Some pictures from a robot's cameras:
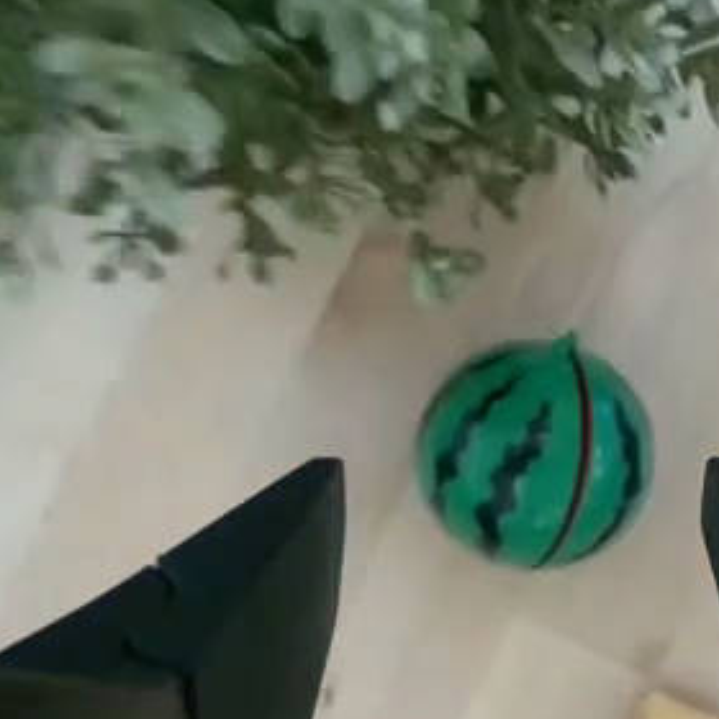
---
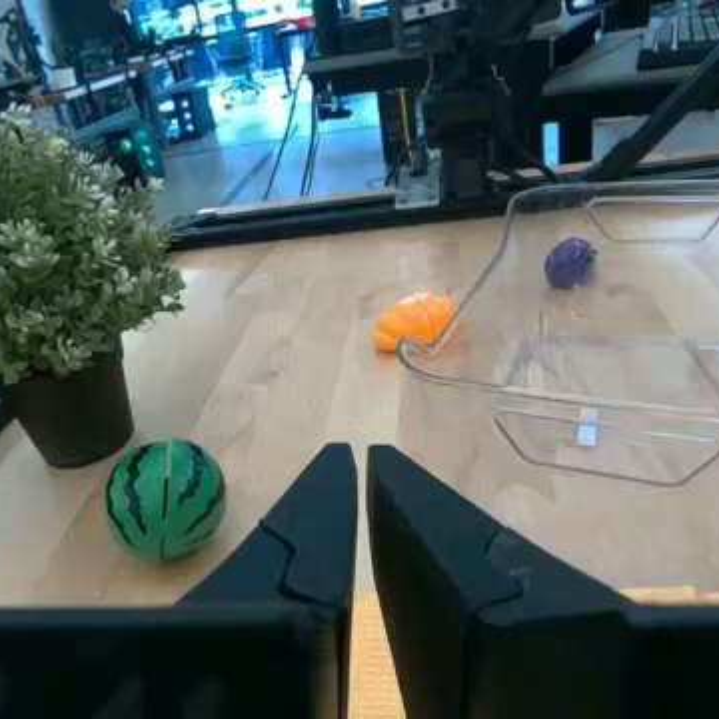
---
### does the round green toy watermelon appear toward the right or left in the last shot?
left

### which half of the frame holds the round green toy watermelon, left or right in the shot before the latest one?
right

